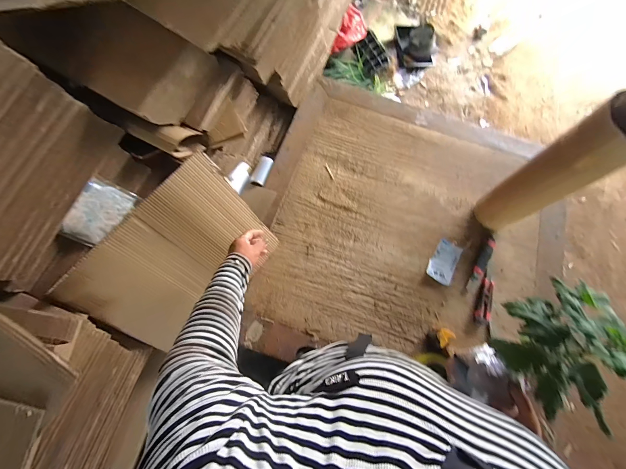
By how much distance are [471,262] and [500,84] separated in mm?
1590

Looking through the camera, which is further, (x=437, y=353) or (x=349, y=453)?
(x=437, y=353)

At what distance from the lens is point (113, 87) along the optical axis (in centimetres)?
52.2

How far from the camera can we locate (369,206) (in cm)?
89.1

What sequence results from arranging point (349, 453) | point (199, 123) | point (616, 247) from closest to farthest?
point (349, 453)
point (199, 123)
point (616, 247)

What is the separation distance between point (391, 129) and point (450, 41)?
1.433m

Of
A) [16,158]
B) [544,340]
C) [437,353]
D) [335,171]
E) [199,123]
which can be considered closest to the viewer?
[544,340]

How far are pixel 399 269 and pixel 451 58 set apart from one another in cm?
182.3

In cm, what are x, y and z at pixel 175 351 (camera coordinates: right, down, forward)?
(-18.9, 16.1, 37.3)

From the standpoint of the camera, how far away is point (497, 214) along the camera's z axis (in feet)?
2.620

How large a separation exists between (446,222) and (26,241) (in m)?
1.019

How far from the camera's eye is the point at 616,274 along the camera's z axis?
1.475m

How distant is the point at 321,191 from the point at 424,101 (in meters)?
1.313

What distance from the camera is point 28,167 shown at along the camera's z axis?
0.457 m

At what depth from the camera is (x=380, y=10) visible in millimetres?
1835

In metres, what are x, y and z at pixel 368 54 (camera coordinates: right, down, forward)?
(0.326, -1.058, 1.598)

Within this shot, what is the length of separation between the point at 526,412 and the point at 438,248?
1.529 feet

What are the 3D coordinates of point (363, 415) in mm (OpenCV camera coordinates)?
(44, 157, 237)

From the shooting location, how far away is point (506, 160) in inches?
37.81

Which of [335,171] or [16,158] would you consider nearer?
[16,158]

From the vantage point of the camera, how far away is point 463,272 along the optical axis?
32.29 inches

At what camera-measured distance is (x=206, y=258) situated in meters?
0.696

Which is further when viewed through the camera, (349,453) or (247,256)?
(247,256)
